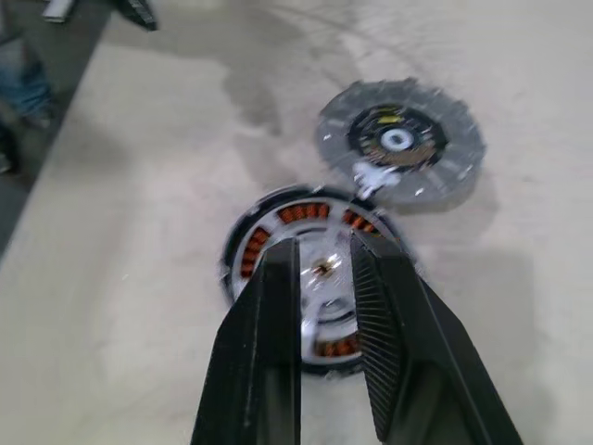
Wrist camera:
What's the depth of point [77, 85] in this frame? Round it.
25 centimeters
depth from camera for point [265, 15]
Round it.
30 centimeters
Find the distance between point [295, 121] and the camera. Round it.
25 centimeters
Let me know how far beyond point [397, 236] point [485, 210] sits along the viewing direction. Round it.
4 centimeters
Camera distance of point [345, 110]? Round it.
22 centimeters
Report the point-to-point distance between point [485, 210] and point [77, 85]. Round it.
29 centimeters
